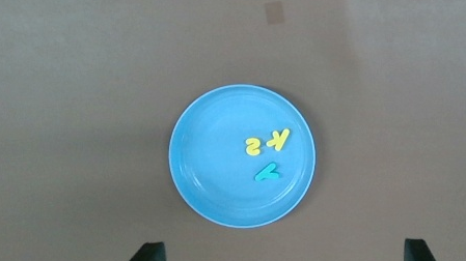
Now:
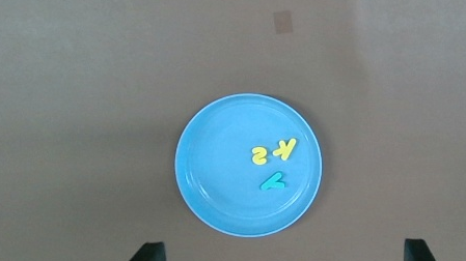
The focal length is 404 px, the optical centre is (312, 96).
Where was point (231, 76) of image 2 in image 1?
[224, 67]
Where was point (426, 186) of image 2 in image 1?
[420, 175]
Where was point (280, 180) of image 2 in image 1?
[274, 171]
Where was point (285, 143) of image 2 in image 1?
[279, 133]
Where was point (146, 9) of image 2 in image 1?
[138, 2]
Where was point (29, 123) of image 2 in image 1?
[23, 118]
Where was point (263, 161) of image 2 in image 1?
[256, 151]
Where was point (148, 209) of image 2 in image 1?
[144, 202]
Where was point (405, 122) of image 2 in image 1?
[398, 111]
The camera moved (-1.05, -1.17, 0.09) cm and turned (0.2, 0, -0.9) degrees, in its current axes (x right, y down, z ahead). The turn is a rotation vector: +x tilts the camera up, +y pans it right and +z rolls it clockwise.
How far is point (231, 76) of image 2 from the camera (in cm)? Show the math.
Same point in image 1: (224, 67)
Lens distortion: small
Corrected for the turn = (224, 67) rotated by (-0.2, 0, 0.9) degrees = (224, 67)
Parallax in y = 67 − 76 = -9 px, too small to triangulate
Estimated depth ≈ 55.5 cm
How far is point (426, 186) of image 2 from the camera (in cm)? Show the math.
Same point in image 1: (420, 175)
Lens distortion: small
Corrected for the turn = (420, 175) rotated by (-0.2, 0, 0.9) degrees = (419, 178)
Parallax in y = 178 − 186 = -8 px, too small to triangulate
Estimated depth ≈ 57.3 cm
